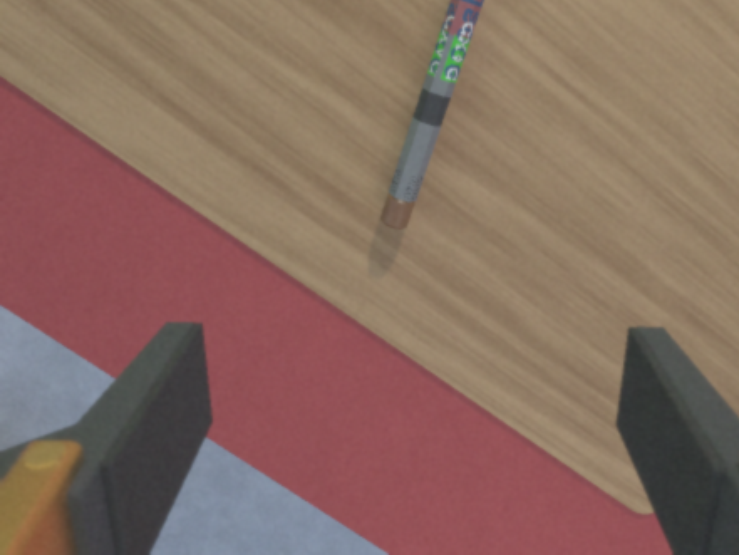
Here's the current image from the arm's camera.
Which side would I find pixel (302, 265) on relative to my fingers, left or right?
For pixel (302, 265), it's left.
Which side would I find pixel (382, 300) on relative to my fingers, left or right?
For pixel (382, 300), it's left.
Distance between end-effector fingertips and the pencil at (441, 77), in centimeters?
Estimated at 13.1 centimeters.
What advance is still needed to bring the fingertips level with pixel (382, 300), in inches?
Roughly 5.2 inches.
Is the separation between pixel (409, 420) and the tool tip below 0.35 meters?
Yep.
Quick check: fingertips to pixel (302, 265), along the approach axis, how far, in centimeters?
Looks like 13.4 centimeters.
